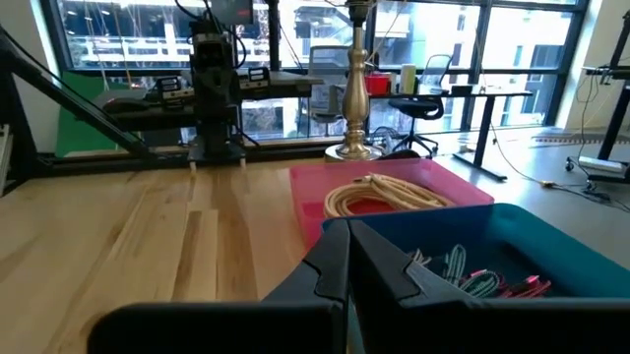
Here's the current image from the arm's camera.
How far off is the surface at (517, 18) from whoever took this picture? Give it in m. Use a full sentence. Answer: Relative to the camera, the surface at (517, 18) sits at a depth of 3.88 m.
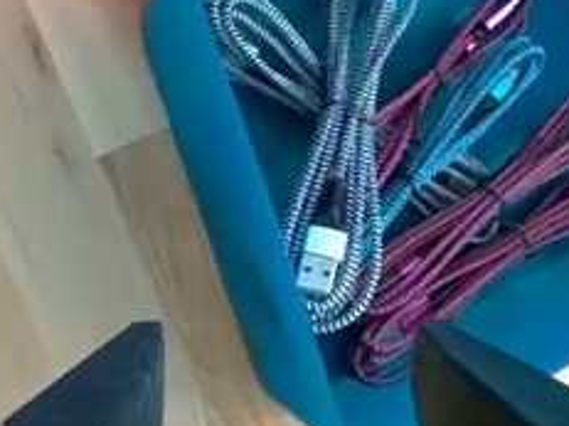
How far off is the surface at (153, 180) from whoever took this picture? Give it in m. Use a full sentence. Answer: Relative to the camera, the surface at (153, 180) sits at a depth of 0.30 m.
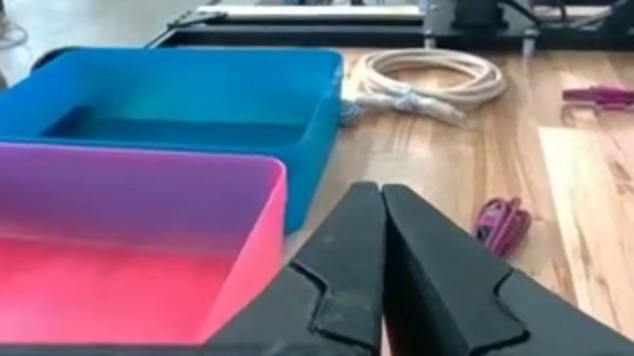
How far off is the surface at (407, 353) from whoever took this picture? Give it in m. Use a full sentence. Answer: Relative to the camera, the surface at (407, 353) sits at a depth of 0.09 m.
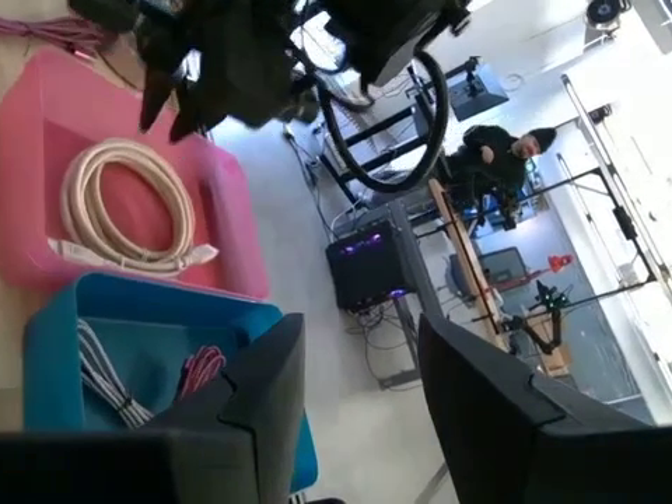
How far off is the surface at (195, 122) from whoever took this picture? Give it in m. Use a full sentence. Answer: Relative to the camera, the surface at (195, 122) sits at a depth of 0.35 m.
